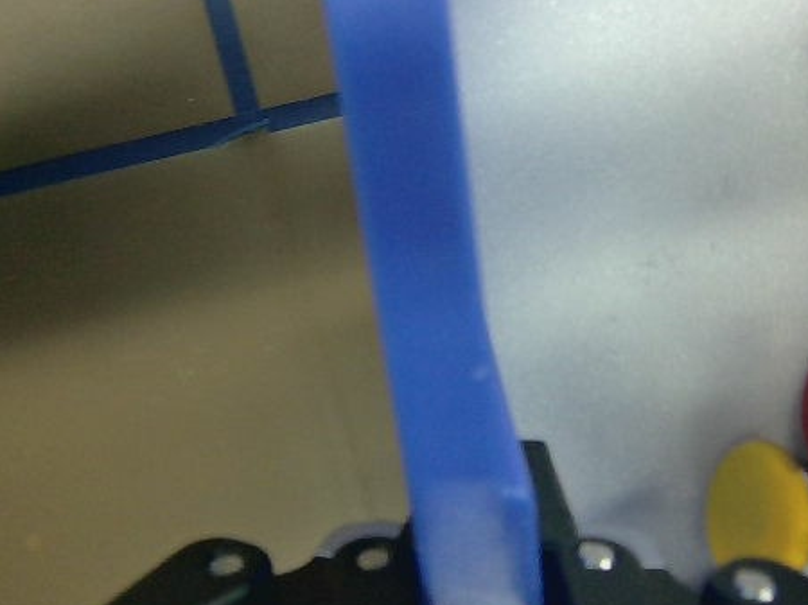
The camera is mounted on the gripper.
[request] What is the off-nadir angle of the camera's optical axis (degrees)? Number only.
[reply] 23
